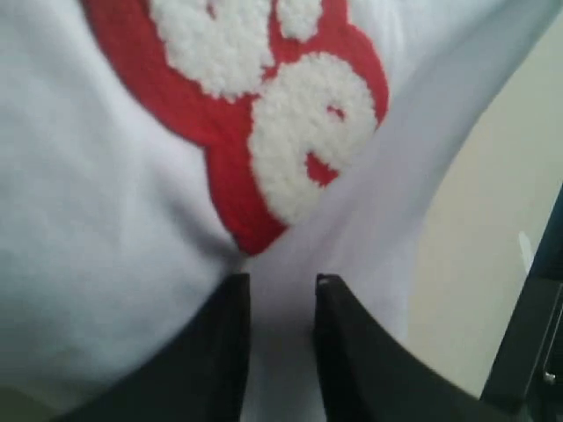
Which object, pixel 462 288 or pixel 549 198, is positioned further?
pixel 549 198

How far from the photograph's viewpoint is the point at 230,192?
0.309 feet

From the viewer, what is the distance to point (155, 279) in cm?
8.6

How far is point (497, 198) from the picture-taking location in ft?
0.956

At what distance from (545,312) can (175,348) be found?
34.8cm

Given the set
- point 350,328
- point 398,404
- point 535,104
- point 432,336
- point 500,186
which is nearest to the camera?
point 398,404

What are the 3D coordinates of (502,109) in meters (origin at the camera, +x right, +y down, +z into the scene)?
(0.149, -0.055, 0.292)

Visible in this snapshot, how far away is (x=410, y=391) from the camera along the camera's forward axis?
66mm

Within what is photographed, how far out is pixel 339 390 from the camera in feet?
0.291

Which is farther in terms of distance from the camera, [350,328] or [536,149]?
[536,149]

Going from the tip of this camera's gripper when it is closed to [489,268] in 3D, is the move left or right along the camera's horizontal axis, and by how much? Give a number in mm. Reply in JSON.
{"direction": "right", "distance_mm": 137}

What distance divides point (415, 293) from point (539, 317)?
0.183 meters

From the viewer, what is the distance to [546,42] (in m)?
0.363

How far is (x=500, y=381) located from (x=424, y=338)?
127 millimetres

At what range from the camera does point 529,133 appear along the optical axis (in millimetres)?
334

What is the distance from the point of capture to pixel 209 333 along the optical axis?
8.5 cm

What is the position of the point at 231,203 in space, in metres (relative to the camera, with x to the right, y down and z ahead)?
(-0.011, 0.003, 0.095)

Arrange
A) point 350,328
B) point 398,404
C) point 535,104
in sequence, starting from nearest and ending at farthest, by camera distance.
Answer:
1. point 398,404
2. point 350,328
3. point 535,104

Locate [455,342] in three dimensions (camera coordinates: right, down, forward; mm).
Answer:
(102, 88, 254)

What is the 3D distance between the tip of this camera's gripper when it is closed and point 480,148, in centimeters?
20.0

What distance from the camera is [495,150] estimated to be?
0.286 m

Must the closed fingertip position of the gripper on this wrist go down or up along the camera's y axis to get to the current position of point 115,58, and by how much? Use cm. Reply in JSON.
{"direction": "up", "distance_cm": 5.5}

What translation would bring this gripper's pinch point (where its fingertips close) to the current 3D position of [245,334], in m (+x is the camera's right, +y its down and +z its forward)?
(-0.010, 0.005, -0.008)

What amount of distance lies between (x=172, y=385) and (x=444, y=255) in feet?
0.663

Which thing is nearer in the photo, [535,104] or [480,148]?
[480,148]

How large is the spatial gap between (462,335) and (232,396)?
0.686ft

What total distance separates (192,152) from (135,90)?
1.6 centimetres
